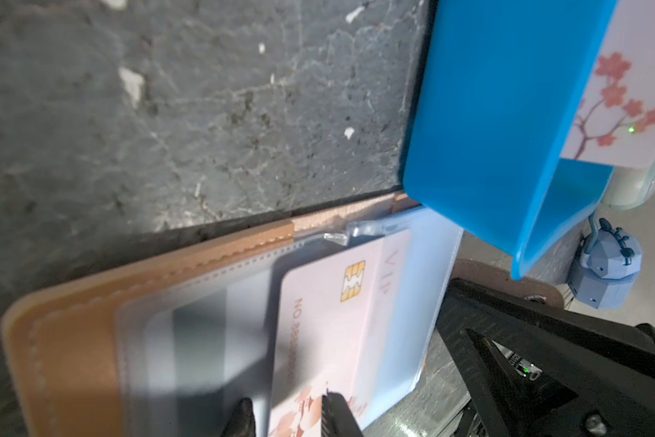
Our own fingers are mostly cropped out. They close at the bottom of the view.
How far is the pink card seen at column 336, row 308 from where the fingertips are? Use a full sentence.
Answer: The distance from the fingertips to the pink card seen at column 336, row 308 is 3.2 cm.
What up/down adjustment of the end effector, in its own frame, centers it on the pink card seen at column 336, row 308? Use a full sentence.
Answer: In the gripper frame, the vertical correction needed to align with the pink card seen at column 336, row 308 is 2.2 cm up.
